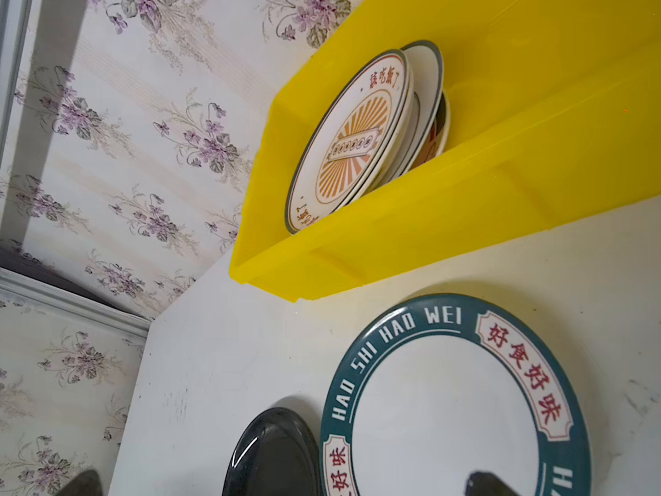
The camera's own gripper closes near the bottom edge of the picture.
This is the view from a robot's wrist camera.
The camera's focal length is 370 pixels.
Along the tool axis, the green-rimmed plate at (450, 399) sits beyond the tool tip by 0.121 m.
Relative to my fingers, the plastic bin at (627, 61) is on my right.
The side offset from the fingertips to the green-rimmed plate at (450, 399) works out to 0.112 m to the right.
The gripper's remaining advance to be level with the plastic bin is 0.096 m.
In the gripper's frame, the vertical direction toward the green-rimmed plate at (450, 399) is down.
